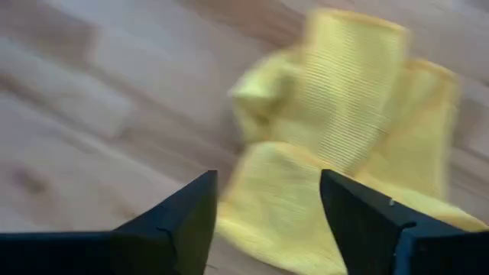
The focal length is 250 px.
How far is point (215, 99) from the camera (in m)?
0.204
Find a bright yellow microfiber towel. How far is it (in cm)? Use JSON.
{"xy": [345, 109], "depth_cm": 17.3}
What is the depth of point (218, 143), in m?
0.208
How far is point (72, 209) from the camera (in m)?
0.223
